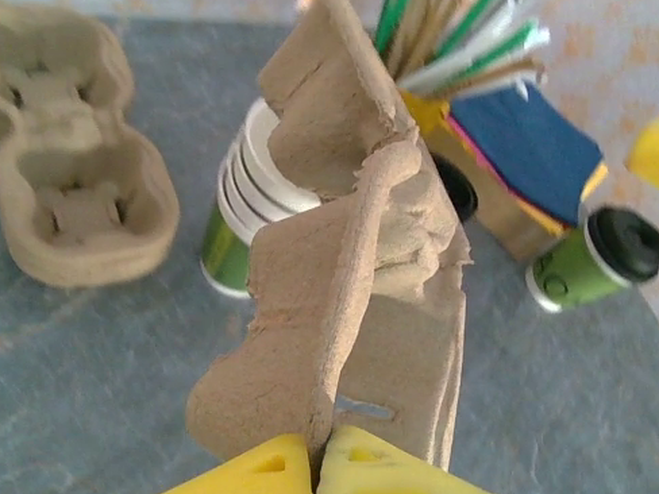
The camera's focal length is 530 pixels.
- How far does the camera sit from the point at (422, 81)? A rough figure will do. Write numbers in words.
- twenty inches
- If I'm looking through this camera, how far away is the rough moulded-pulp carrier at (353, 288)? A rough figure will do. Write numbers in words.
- four inches
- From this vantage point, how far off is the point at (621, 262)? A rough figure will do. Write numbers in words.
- twenty inches
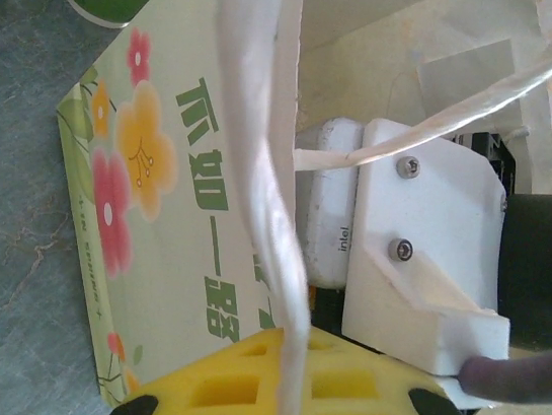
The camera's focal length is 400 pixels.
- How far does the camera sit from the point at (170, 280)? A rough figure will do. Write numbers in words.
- six inches
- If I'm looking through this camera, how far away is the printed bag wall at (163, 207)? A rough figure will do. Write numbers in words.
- six inches
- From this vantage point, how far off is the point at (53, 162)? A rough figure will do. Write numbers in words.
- eleven inches
